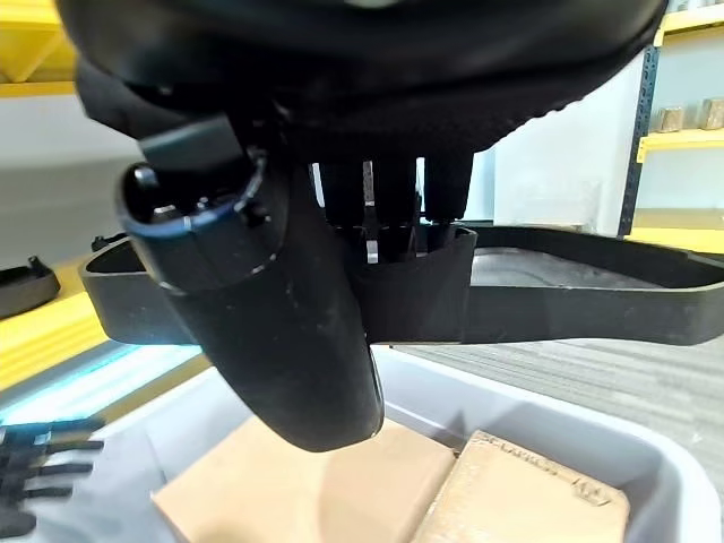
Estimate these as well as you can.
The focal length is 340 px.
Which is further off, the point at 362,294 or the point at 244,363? point at 362,294
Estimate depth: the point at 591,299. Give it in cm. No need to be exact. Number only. 11
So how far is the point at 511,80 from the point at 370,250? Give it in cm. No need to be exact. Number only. 8
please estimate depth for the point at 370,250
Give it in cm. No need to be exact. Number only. 12
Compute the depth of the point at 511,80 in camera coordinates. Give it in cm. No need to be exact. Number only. 5
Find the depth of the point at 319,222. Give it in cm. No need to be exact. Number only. 7
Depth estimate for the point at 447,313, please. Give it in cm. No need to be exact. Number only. 11
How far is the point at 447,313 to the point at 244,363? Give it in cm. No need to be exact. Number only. 7
